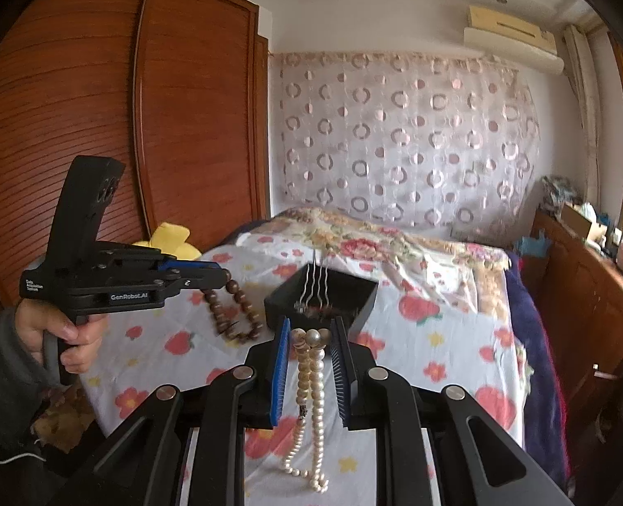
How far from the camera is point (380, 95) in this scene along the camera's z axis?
1.711 meters

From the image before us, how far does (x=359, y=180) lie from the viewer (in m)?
2.103

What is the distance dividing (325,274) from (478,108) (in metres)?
1.976

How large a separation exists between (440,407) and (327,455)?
0.683 ft

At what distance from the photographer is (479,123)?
1446 mm

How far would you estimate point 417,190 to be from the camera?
1.924m

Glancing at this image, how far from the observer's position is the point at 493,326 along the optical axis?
350mm

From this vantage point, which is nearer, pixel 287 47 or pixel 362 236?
pixel 362 236

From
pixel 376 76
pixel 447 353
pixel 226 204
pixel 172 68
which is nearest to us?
pixel 447 353

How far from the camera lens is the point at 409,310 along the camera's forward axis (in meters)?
0.407

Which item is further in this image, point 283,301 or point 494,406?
point 283,301

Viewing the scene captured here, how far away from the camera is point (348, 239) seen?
132.2 cm

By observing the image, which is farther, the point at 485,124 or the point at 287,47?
the point at 287,47

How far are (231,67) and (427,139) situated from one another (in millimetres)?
1505

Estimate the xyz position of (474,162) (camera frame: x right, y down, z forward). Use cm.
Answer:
(128.4, -72.2, 160.4)

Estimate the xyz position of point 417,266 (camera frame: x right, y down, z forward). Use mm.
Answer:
(462, 55, 1041)

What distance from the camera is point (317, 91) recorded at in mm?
1896

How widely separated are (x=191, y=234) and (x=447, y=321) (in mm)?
1077

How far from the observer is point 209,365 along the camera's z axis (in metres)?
0.299

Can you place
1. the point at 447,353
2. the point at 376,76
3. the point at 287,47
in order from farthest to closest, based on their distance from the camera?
the point at 287,47 → the point at 376,76 → the point at 447,353

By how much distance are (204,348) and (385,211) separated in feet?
6.647

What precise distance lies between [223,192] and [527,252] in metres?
1.955

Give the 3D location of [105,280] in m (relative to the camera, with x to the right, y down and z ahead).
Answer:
(-0.131, 0.016, 0.121)
